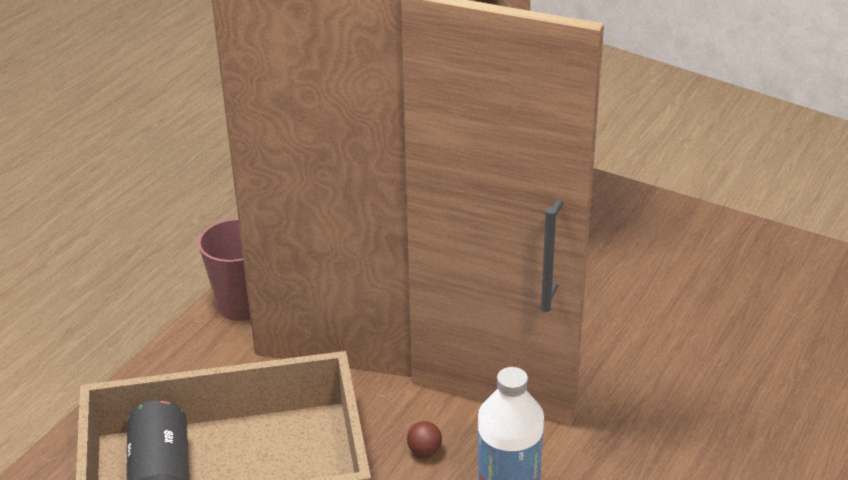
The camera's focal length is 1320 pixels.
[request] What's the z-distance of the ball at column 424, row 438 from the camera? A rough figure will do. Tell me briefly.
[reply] I'd estimate 1.5 m.
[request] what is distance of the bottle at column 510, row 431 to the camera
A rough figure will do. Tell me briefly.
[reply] 1.3 m or so.
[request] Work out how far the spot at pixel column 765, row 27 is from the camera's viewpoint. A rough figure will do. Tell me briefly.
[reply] About 3.8 m.
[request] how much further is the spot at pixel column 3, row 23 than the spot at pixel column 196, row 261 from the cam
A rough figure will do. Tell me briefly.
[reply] by 1.0 m
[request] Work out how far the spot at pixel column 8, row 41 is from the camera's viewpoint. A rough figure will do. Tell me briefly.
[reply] I'd say 4.2 m.
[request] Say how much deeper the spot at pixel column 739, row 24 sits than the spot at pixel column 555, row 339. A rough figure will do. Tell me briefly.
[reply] 2.4 m more distance.
